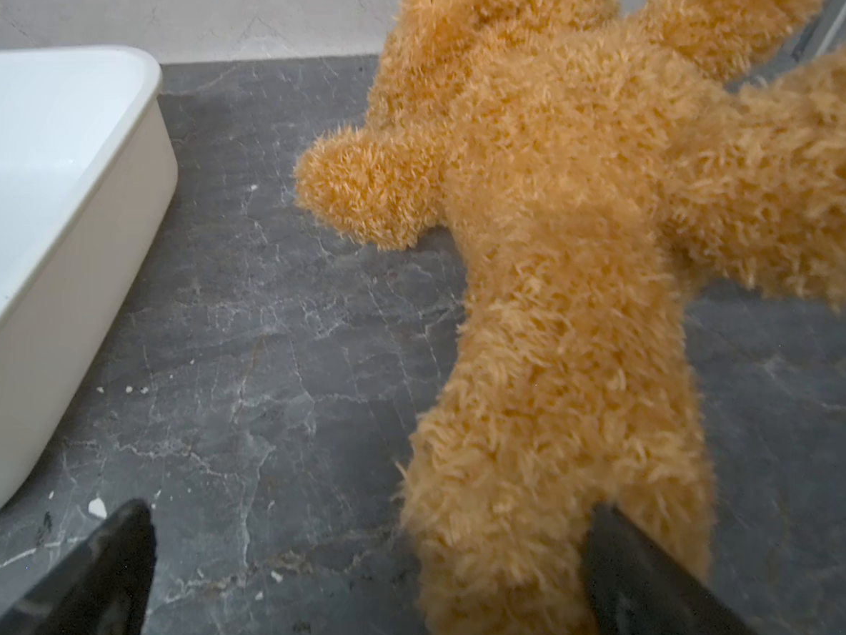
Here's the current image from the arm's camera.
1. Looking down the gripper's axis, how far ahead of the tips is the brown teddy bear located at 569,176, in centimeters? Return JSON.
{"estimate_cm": 9.1}
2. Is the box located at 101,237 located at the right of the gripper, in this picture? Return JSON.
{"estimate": false}
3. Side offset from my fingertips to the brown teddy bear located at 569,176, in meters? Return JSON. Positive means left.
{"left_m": -0.063}
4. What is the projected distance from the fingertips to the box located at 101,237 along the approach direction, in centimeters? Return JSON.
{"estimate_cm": 12.6}
